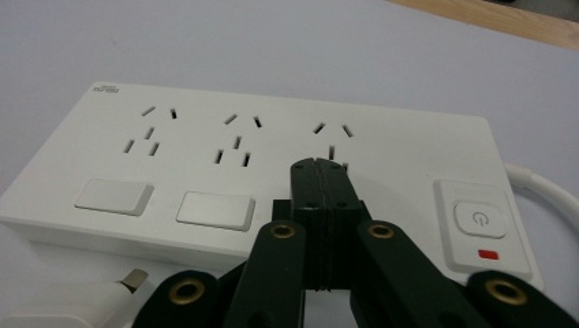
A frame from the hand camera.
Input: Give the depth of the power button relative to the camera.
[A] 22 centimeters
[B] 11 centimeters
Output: B
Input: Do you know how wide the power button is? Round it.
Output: 2 centimeters
